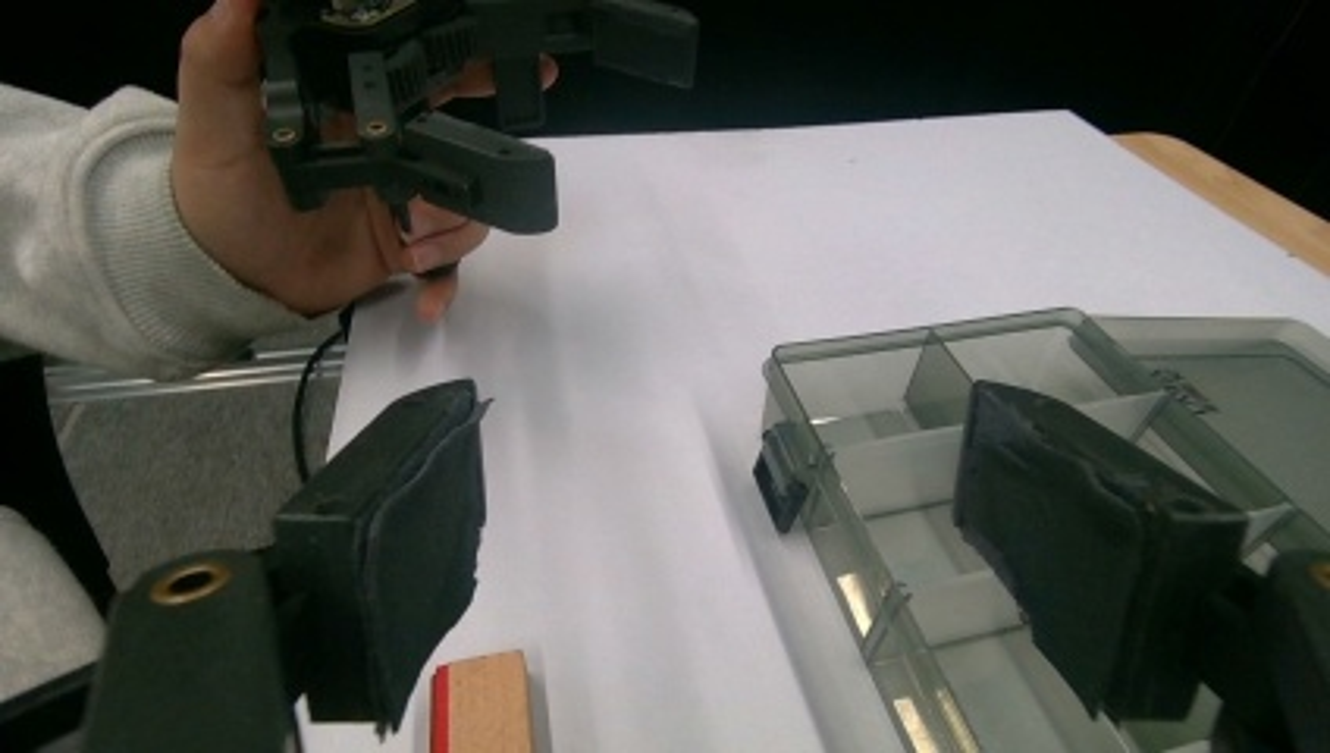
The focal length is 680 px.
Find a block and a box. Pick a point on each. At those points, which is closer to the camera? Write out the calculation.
Block: pixel (484, 707), depth ≈ 17.5 cm
Box: pixel (876, 409), depth ≈ 27.3 cm
Comparison: 17.5 < 27.3
Answer: block
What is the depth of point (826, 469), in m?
0.203
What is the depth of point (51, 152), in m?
0.254
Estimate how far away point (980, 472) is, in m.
0.092
